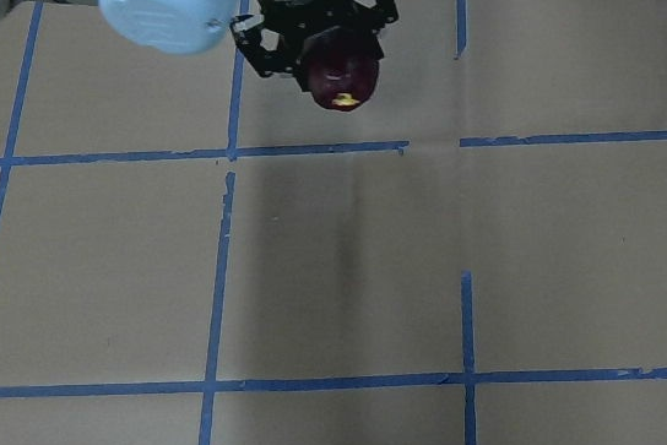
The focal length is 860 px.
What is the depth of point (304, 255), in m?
0.84
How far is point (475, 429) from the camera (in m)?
0.77
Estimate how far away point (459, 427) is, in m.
0.77
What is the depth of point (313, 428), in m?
0.78
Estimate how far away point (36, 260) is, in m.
0.86
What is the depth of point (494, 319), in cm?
80.4
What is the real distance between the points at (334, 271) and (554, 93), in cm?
29.3
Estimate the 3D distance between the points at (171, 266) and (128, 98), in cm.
20.7
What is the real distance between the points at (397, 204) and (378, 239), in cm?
4.3
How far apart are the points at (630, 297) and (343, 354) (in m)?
0.27
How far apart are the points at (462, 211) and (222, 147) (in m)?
0.26
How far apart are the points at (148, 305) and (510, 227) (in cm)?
36.0
